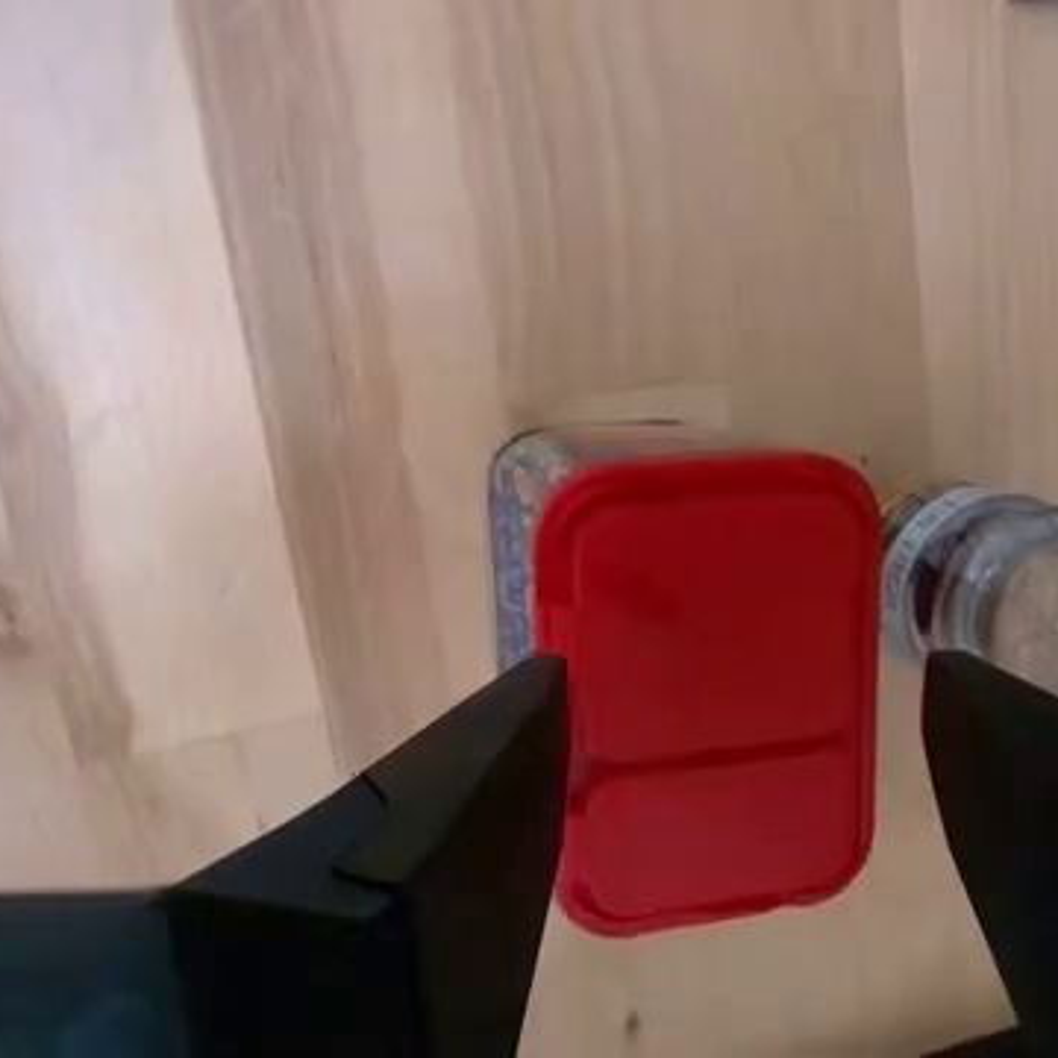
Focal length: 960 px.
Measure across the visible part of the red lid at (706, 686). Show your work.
Physical size: about 6.4 cm
Endpoints: (706, 456), (706, 918)
Size in the image = 918 - 456 = 462 px
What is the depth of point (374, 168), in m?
0.178
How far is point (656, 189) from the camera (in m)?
0.192
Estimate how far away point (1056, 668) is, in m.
0.164
